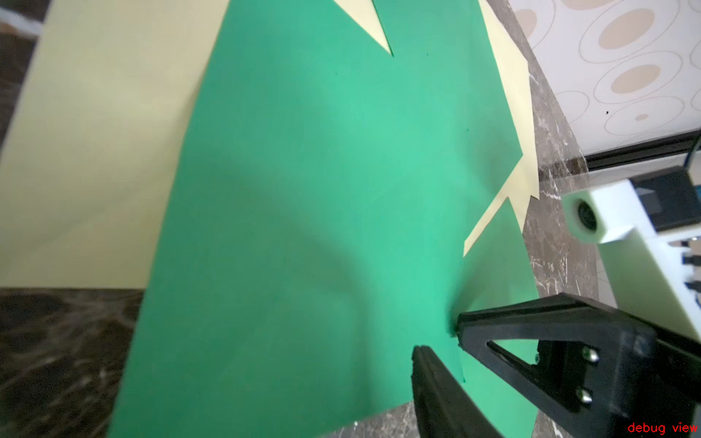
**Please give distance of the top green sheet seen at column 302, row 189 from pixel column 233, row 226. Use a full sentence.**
The 3D distance between the top green sheet seen at column 302, row 189 and pixel column 233, row 226 comes to 3.3cm.

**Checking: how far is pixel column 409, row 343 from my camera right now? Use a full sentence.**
The depth at pixel column 409, row 343 is 14.4cm.

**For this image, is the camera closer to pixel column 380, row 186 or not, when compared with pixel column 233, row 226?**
No

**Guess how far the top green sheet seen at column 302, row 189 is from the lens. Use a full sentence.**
The z-distance from the camera to the top green sheet seen at column 302, row 189 is 11.2cm.

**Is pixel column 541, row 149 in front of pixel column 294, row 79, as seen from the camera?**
No

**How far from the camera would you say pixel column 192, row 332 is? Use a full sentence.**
In this image, the depth of pixel column 192, row 332 is roughly 8.2cm.

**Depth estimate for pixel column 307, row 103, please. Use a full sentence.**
From the viewpoint of this photo, pixel column 307, row 103 is 11.7cm away.

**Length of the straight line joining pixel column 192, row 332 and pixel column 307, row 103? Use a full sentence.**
The 3D distance between pixel column 192, row 332 and pixel column 307, row 103 comes to 10.0cm.

